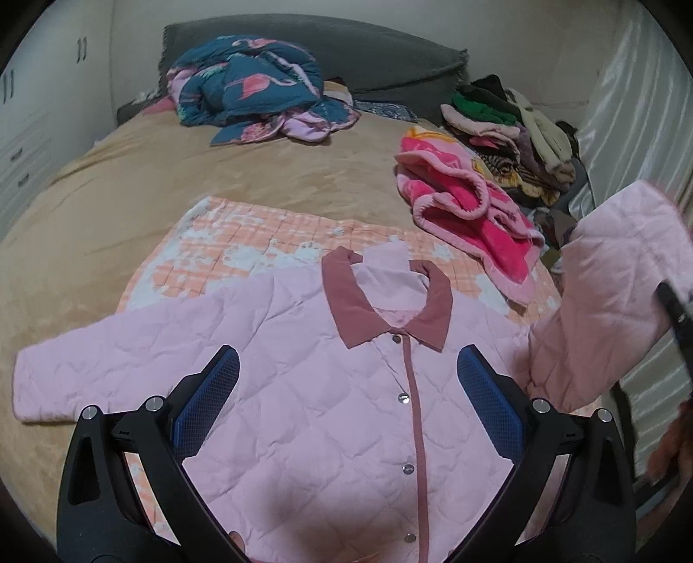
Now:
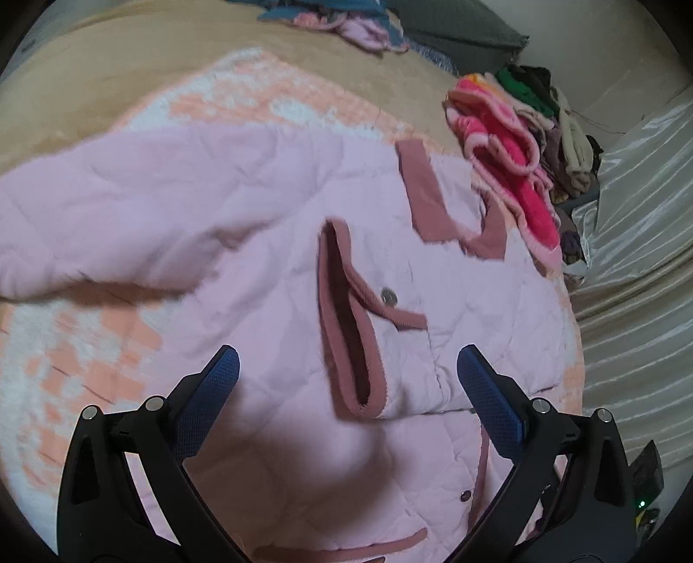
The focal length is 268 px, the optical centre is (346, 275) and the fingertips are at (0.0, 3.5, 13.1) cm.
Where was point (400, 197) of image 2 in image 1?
[325, 314]
